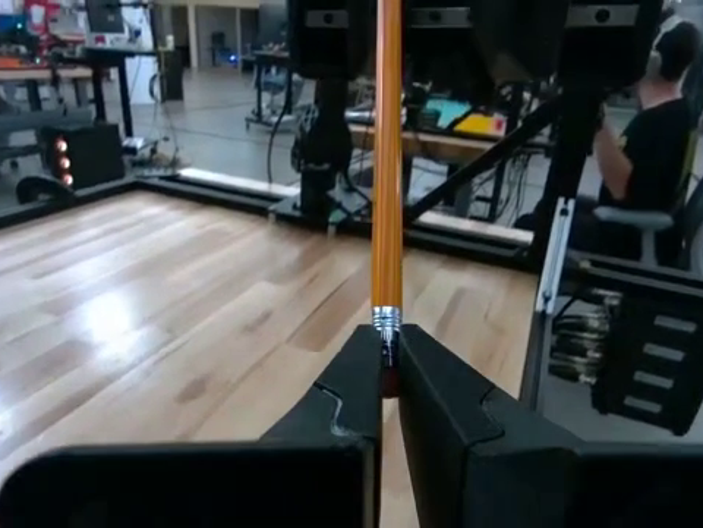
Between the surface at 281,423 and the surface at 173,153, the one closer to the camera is the surface at 281,423.
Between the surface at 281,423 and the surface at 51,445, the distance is 354 mm.
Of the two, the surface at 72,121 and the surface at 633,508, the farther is the surface at 72,121.
